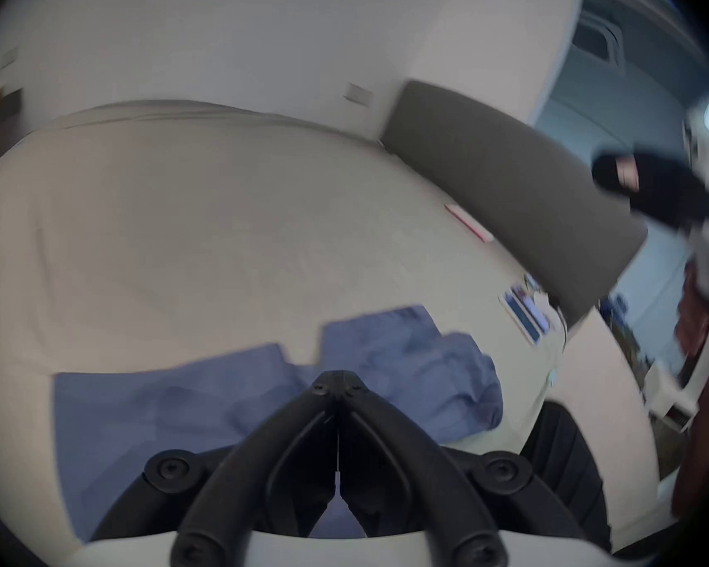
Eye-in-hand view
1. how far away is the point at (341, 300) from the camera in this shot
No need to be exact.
Its depth is about 30 cm.
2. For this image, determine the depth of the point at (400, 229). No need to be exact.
It's roughly 53 cm from the lens.
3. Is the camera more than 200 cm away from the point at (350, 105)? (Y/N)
N.
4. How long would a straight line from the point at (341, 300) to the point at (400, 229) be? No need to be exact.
Straight line: 29 cm.
